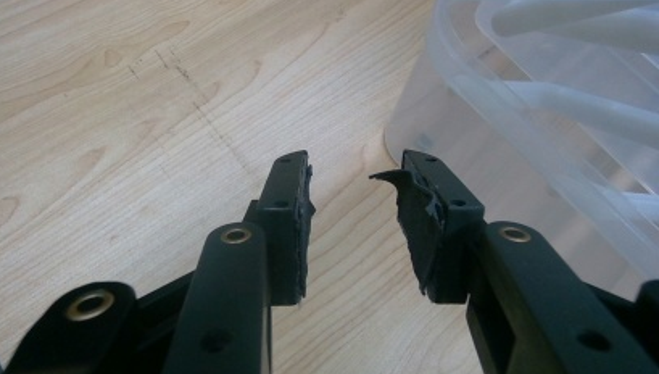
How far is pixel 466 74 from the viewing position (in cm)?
13.9

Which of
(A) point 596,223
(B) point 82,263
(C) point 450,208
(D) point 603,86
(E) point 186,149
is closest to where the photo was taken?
(C) point 450,208

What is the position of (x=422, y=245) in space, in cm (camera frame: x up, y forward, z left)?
(-1.6, 9.5, -2.5)

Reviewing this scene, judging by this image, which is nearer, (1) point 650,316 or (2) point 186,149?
(1) point 650,316

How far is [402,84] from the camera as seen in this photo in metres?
0.255

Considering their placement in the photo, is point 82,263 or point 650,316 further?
point 82,263

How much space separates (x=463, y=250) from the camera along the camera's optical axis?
8.4 cm

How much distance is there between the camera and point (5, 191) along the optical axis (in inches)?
7.84

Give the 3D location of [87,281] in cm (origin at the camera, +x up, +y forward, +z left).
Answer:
(-5.1, 18.8, 13.0)

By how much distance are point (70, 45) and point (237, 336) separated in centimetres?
27.2

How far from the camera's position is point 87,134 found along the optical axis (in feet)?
0.709

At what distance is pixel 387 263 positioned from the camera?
209 millimetres

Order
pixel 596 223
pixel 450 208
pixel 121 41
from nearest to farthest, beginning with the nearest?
pixel 450 208 → pixel 596 223 → pixel 121 41

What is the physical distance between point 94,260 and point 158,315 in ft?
0.520

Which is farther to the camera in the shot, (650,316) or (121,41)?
(121,41)

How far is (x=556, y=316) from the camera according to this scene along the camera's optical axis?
2.17 inches

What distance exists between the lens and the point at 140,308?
65mm

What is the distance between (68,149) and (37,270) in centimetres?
7.2

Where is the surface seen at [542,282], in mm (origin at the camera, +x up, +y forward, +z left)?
(-17, 62, -38)

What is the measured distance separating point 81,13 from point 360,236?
24.9 centimetres

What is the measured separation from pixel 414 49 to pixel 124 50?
20.9cm

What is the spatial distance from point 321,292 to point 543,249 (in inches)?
5.69

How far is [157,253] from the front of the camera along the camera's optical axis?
197 millimetres
